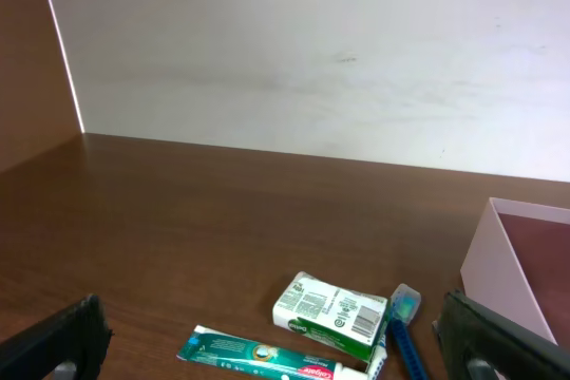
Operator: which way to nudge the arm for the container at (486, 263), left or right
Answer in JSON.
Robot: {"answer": "right"}
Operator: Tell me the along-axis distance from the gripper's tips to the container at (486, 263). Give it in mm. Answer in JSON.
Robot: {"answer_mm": 171}
